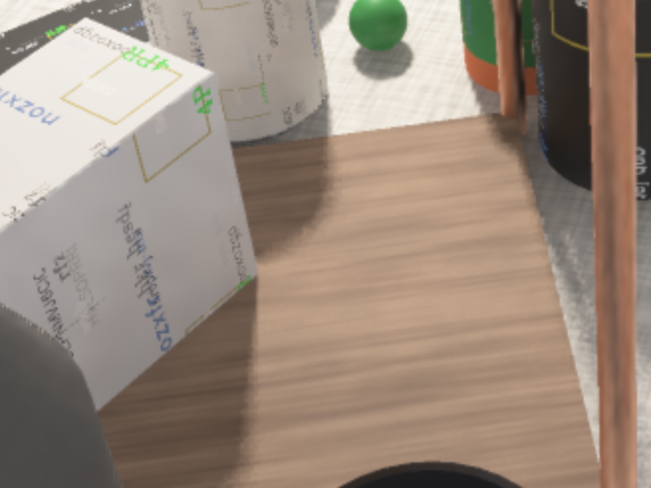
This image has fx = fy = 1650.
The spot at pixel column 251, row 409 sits 599mm from the camera.
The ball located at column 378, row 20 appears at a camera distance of 754mm.
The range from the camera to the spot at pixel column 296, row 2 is 701mm.
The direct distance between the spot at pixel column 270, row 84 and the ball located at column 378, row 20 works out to 71mm.
